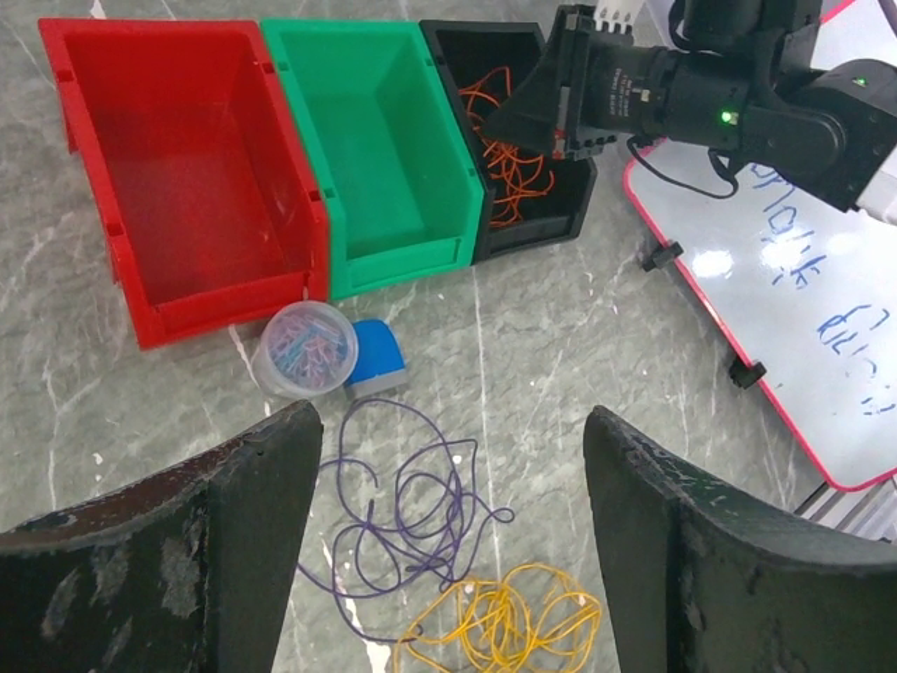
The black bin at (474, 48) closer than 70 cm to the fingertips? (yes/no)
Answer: yes
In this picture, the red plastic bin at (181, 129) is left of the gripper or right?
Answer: Hmm, left.
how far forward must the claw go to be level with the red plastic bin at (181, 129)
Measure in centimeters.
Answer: About 29.9 cm, forward only.
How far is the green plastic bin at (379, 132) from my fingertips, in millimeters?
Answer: That's about 405 mm.
